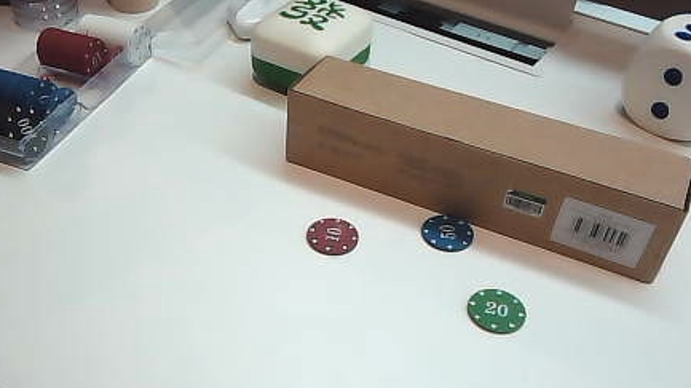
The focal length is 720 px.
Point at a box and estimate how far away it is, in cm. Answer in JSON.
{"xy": [588, 195], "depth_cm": 49.4}
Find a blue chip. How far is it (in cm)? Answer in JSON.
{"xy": [446, 233], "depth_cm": 54.3}
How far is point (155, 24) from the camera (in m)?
0.752
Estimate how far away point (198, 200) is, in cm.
56.5
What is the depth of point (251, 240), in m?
0.535
